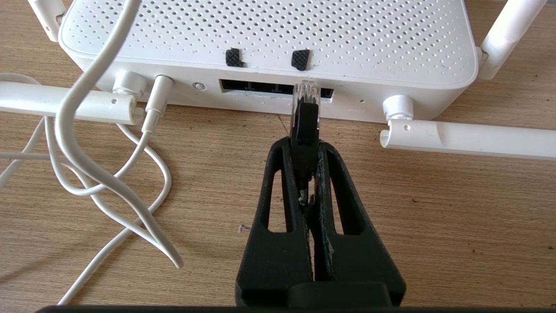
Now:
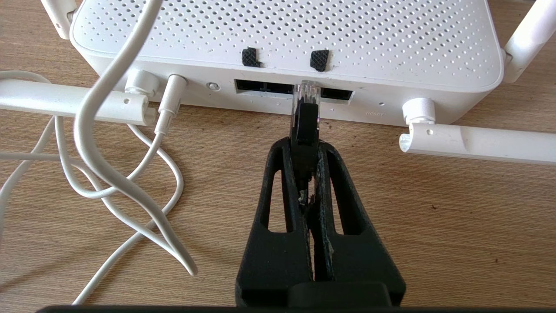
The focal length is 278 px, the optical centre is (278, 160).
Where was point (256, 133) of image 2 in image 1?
[242, 131]
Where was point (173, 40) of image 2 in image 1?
[159, 41]
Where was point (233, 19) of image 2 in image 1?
[217, 21]
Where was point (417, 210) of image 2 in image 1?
[397, 204]
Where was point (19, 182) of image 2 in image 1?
[10, 182]
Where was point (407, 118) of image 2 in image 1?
[386, 115]
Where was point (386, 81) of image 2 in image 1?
[365, 79]
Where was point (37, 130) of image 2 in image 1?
[28, 131]
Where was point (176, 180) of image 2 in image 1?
[164, 177]
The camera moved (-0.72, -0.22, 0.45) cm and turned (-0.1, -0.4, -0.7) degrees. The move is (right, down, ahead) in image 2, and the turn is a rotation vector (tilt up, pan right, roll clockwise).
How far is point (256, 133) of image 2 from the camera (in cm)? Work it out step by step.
Same point in image 1: (242, 131)
Lens distortion: small
Corrected for the turn = (242, 131) rotated by (0.1, 0.4, 0.7) degrees = (244, 130)
Parallax in x = 244 − 256 = -12 px
Pixels from centre = 244 − 278 = -34 px
Depth = (focal length × move right − pixels from centre × move ahead) / parallax = (278 × (-0.72) − (-34) × 0.45) / (-12) = (-200.16 − (-15.3)) / (-12) = -184.86 / (-12) = 15.4 cm
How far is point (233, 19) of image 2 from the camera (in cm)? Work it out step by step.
Same point in image 1: (217, 21)
Lens distortion: small
Corrected for the turn = (217, 21) rotated by (0.1, 0.4, 0.7) degrees = (221, 20)
Parallax in x = 221 − 233 = -12 px
Pixels from centre = 221 − 278 = -57 px
Depth = (focal length × move right − pixels from centre × move ahead) / parallax = (278 × (-0.72) − (-57) × 0.45) / (-12) = (-200.16 − (-25.65)) / (-12) = -174.51 / (-12) = 14.5 cm
